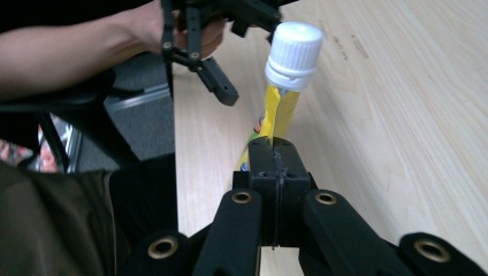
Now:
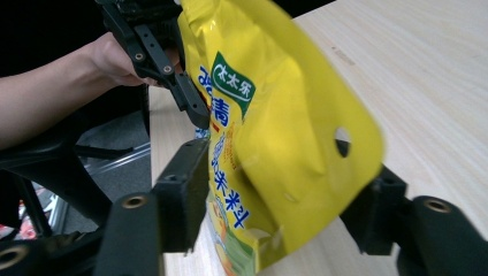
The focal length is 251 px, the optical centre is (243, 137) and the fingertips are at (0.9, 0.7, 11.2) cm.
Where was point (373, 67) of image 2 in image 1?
[384, 63]
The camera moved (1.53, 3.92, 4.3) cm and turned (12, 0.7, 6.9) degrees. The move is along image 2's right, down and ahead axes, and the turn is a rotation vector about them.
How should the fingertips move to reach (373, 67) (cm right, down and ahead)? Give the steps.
In image 1: (384, 63)
Lens distortion: small
Without the rotation = (384, 63) rotated by (-12, -0.7, -6.9) degrees = (368, 103)
Shift in y = 103 - 67 = 36 px
Pixels from centre = 103 - 137 = -34 px
Depth = (focal length × move down - pixels from centre × move ahead) / shift = (251 × 3.92 - (-34) × 4.3) / 36 = (983.92 - (-146.2)) / 36 = 1130.12 / 36 = 31.4 cm
Right of the camera ≈ 16.4 cm
Down from the camera ≈ -8.9 cm
Offset = (right, down, depth) - fingertips = (16.4, -8.9, 31.4) - (0.9, 0.7, 11.2) = (15.5, -9.6, 20.2) cm
Would the fingertips close on that exact spot? no
